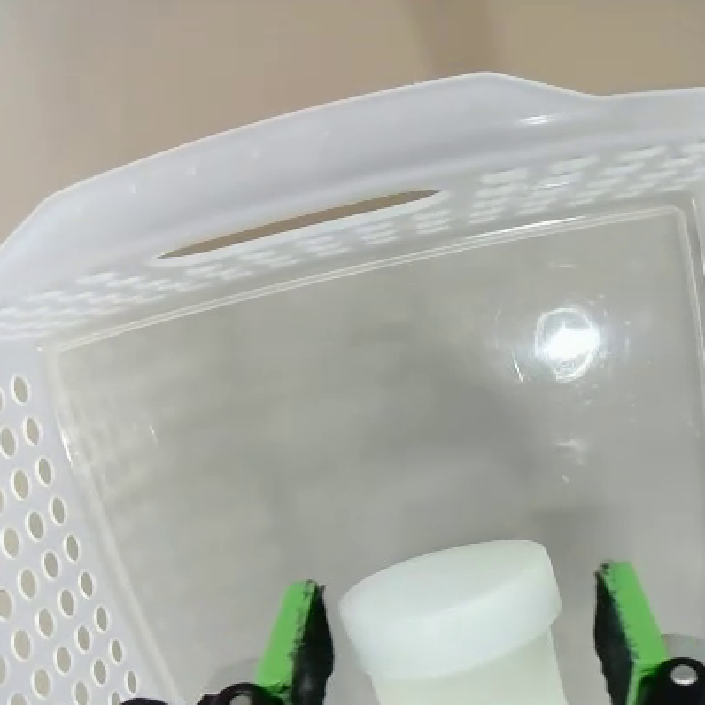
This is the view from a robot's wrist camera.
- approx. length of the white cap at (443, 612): 4.9 cm
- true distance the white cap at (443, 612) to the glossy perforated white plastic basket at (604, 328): 8.4 cm
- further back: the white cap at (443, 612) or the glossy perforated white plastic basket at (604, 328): the glossy perforated white plastic basket
